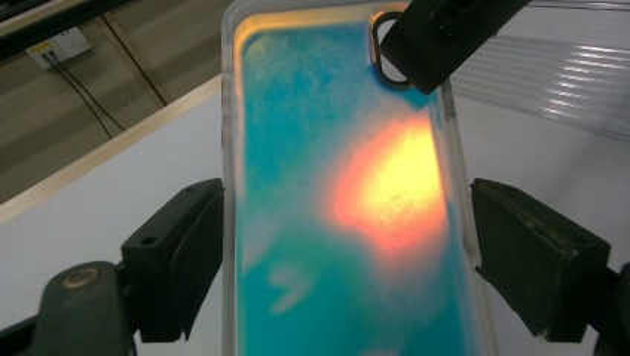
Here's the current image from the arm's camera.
- i need the depth for the surface at (541, 119)
Use centimeters.
- 21.4 centimetres
- Give me the range from the camera to the surface at (499, 192). Use centimeters.
- 8.0 centimetres
- Which object, the surface at (202, 104) or the surface at (393, 298), has more distance to the camera?
- The surface at (202, 104)
